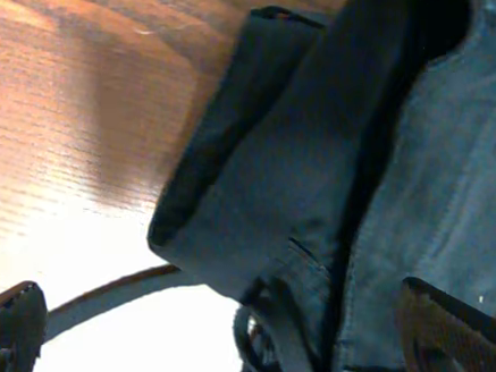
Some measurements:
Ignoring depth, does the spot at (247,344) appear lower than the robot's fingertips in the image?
yes
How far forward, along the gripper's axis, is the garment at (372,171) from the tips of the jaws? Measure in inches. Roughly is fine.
3 inches
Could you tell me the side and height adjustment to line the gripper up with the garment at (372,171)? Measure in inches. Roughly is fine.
right: 3 inches, up: 0 inches
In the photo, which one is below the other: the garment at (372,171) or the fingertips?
the fingertips
